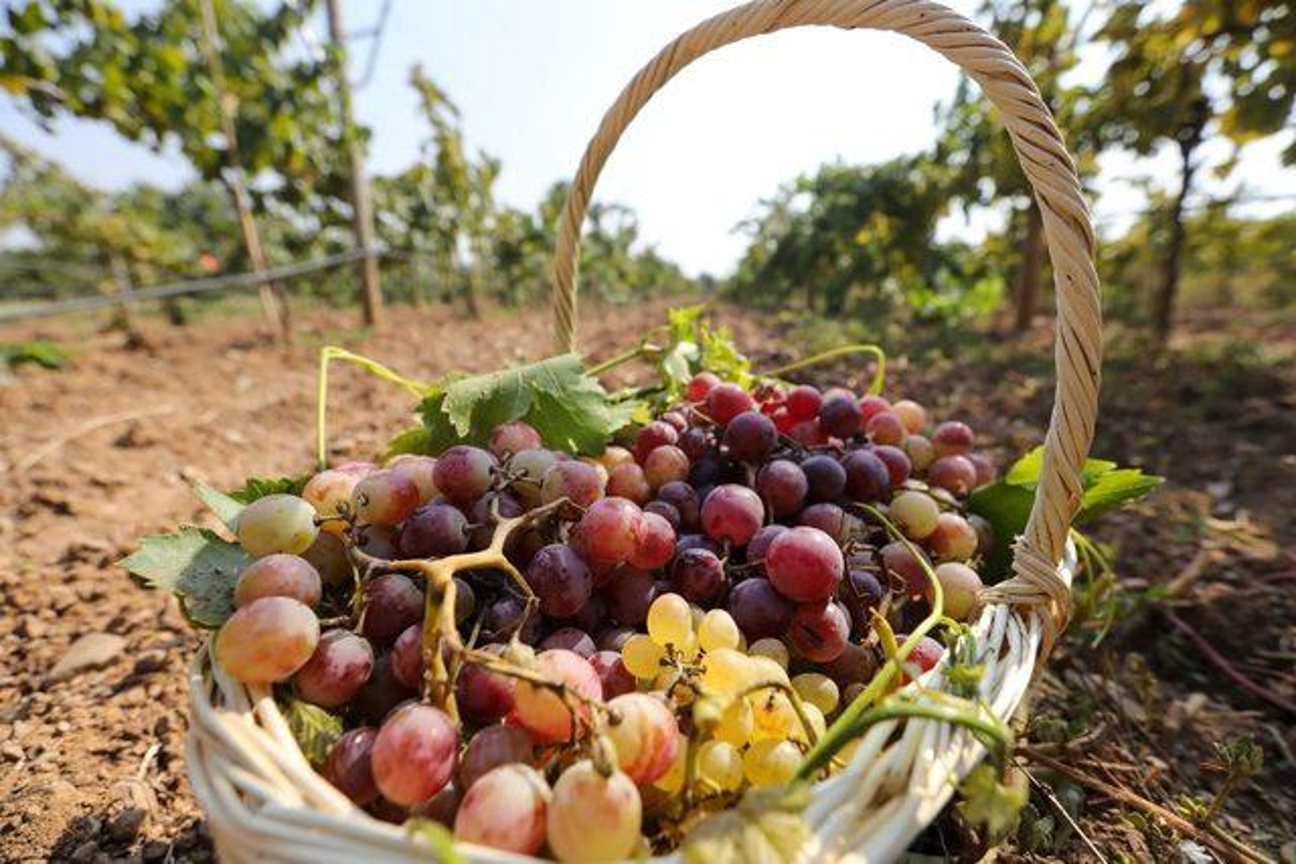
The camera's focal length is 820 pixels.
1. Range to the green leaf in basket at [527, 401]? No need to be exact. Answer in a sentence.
Measured from the camera, the green leaf in basket at [527, 401] is 0.27 m away.
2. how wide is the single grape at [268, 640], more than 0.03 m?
no
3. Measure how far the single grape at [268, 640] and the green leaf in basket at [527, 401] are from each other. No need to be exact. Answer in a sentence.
The actual distance between the single grape at [268, 640] and the green leaf in basket at [527, 401] is close to 0.11 m.
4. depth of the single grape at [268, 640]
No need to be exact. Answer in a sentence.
The range from the camera to the single grape at [268, 640] is 0.18 m.
